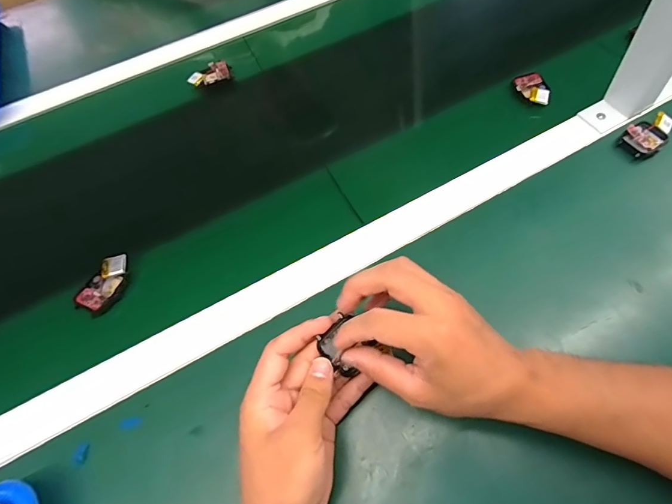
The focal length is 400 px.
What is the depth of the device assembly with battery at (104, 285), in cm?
39.8
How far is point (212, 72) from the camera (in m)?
0.54
